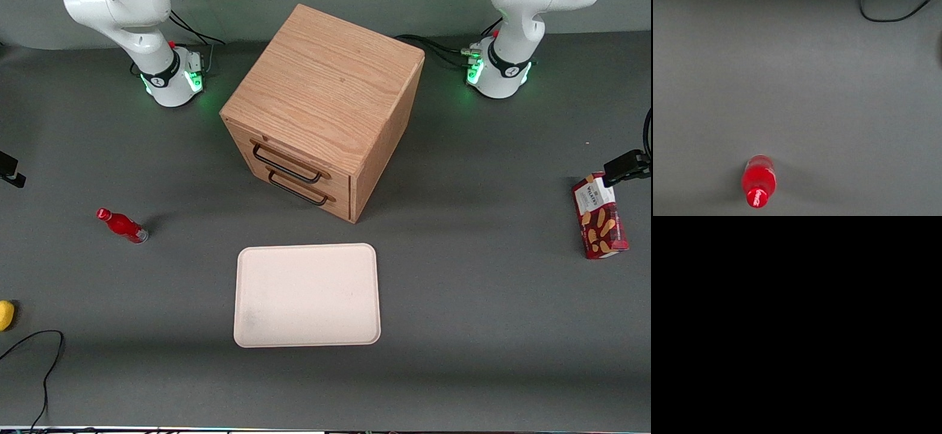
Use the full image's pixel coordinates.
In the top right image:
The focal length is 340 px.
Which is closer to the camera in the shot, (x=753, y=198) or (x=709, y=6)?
(x=753, y=198)

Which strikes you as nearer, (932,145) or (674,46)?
(674,46)

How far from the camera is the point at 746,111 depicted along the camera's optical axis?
23.42 inches

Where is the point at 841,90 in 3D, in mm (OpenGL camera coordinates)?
(74, 29, -611)

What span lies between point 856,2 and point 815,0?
70 millimetres

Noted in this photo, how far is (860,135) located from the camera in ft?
2.02

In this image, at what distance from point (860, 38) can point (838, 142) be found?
0.605 feet

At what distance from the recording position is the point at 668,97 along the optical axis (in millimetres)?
580

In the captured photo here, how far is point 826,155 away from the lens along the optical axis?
611 millimetres

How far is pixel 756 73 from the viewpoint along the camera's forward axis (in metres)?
0.59

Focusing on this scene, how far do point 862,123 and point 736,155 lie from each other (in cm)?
23.2

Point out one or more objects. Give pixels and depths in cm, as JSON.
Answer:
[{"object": "red bottle", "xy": [759, 181], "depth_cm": 44.6}]

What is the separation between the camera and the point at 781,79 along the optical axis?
599 mm

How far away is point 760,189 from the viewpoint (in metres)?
0.42

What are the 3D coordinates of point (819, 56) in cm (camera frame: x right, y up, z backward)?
(3.6, 8.9, -60.5)

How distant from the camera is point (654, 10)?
574 millimetres

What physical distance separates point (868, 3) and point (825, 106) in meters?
0.19
